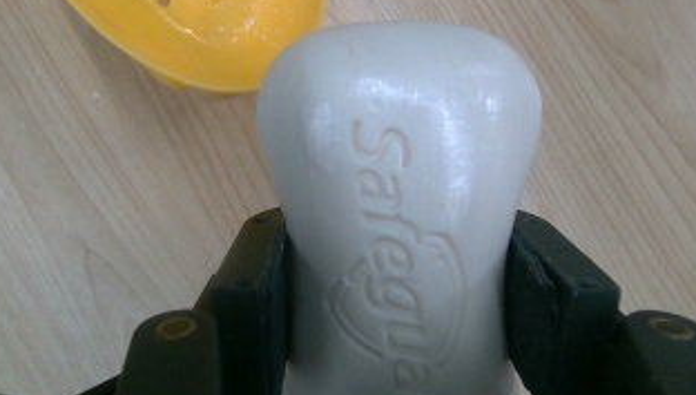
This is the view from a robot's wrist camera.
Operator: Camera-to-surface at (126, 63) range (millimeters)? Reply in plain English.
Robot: Roughly 187 mm from the viewpoint.
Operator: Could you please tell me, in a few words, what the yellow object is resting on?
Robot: A wood-grain surface
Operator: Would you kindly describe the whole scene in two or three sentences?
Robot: A white bar of soap with raised or engraved lettering that begins "Safegua" sits between two black gripper fingers. Behind it, part of a yellow dish is visible at the top left. Both are seen above a light wood-grain surface.
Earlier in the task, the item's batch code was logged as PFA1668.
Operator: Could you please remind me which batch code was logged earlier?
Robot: The batch code logged earlier was PFA1668.
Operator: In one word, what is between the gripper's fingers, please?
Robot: Soap
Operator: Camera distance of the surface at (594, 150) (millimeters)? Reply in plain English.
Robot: I'd estimate 187 mm.
